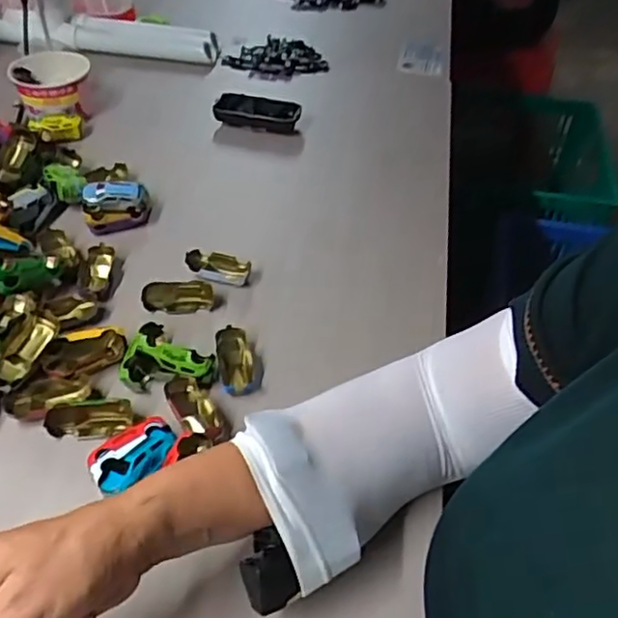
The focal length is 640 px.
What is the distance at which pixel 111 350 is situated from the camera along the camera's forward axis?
1.802 ft

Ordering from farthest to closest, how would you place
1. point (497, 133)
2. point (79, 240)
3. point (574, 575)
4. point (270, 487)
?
point (497, 133) → point (79, 240) → point (270, 487) → point (574, 575)

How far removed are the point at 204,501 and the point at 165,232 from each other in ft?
1.248

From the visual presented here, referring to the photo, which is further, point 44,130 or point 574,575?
point 44,130

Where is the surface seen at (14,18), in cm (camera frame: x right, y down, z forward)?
(-43.0, -42.3, 92.6)

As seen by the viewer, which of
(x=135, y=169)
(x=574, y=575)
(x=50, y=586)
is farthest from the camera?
(x=135, y=169)

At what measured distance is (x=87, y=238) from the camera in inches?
25.94

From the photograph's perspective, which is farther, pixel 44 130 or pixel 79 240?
pixel 44 130

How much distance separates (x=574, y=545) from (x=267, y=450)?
0.181m

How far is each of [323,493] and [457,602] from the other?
0.116 metres

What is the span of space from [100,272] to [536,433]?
0.461 meters

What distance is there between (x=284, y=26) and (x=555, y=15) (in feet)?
2.614

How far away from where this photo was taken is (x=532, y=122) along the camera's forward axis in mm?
1396

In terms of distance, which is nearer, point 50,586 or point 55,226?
point 50,586

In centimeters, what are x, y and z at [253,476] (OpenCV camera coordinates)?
(-3.3, 9.9, 37.6)

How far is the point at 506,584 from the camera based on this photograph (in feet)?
0.864

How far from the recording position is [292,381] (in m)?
0.547

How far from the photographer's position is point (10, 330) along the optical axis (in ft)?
1.712

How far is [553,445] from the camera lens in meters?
0.284

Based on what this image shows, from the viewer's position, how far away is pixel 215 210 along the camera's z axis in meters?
0.701

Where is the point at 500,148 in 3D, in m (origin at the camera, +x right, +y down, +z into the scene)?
(0.417, -0.349, 1.381)

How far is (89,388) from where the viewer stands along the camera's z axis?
0.525m

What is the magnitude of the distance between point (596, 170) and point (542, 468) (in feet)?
5.137
